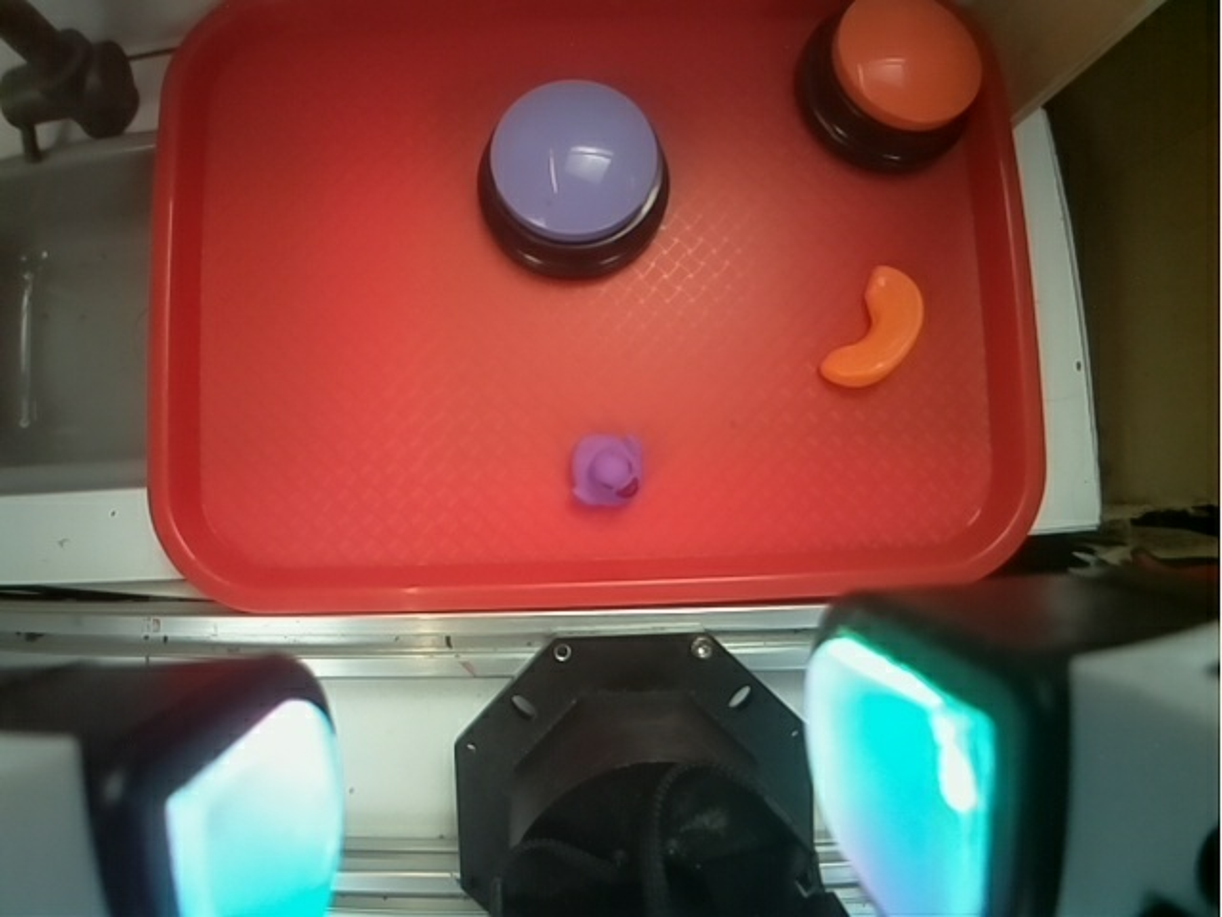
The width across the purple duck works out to 3.1 cm.
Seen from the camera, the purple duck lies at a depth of 27.0 cm.
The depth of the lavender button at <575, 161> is 25.9 cm.
